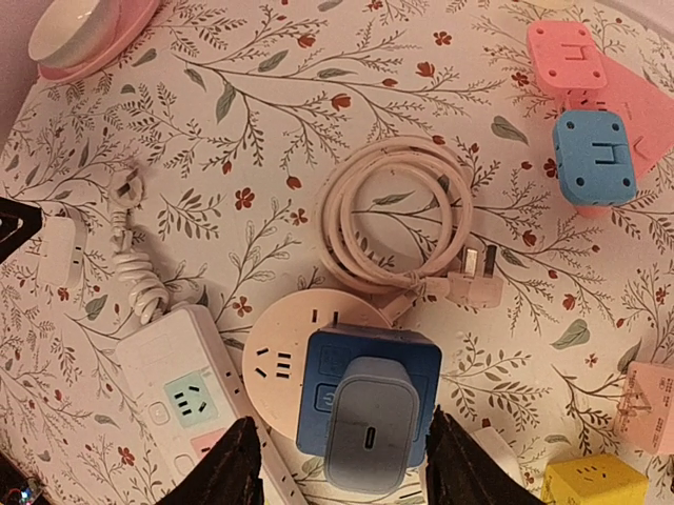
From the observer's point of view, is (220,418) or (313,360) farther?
(220,418)

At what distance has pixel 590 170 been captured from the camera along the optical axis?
0.617 feet

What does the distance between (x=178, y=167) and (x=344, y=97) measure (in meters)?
0.15

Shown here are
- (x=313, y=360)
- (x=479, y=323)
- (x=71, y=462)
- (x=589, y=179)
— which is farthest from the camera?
(x=71, y=462)

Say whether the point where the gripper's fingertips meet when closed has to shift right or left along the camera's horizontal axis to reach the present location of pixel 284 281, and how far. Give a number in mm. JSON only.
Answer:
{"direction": "left", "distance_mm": 39}

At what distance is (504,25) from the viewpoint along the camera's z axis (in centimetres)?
25.6

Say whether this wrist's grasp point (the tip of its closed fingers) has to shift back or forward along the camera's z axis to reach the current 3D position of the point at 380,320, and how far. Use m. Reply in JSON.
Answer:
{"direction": "forward", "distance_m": 0.114}

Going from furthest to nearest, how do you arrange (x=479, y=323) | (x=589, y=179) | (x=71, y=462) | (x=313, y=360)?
(x=71, y=462)
(x=479, y=323)
(x=589, y=179)
(x=313, y=360)

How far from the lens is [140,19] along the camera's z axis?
0.28 metres

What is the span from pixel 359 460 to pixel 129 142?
31.8 cm

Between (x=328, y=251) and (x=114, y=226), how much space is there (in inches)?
7.08

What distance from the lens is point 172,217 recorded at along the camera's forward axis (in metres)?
0.27

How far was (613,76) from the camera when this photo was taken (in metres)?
0.20

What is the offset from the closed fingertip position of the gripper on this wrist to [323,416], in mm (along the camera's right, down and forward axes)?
(-8, 20, 53)

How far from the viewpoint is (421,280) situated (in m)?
0.21

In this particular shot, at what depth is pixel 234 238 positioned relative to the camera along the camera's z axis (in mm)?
257

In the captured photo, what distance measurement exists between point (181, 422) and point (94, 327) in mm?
130

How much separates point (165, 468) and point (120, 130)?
307 millimetres

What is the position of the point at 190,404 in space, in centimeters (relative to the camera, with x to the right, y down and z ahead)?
(-10.0, 10.3, 21.2)

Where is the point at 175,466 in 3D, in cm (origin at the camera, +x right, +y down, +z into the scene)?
(-11.7, 15.5, 20.8)

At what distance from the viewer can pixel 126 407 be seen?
0.25 m

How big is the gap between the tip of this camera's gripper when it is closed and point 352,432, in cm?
1.4

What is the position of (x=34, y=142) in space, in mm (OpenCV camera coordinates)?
(-364, -129, 308)

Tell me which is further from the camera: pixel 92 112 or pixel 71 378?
pixel 92 112

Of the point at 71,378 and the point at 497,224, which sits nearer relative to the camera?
the point at 497,224

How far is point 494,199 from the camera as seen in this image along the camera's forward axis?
23.8 centimetres

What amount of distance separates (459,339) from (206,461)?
0.20 m
